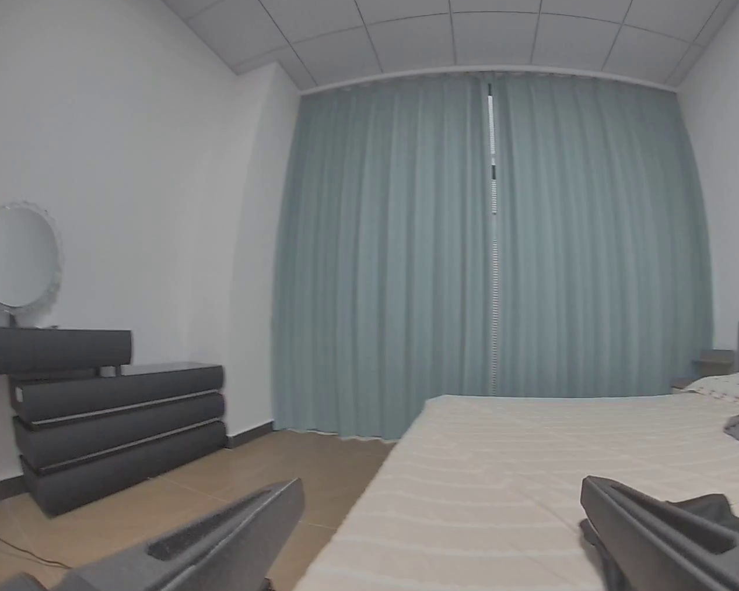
From where the picture was taken, the point at 210,479 is about 1.35 metres away.
Of the point at 318,415 and the point at 416,530, nearest the camera position is the point at 416,530.
In camera coordinates, the point at 421,550 has a depth of 0.34 metres.
The point at 583,566 sits 0.23 metres from the camera.
The camera sees the point at 339,320 at a depth of 2.17 metres.
By my estimate, the point at 444,339 is 1.90 metres from the camera.
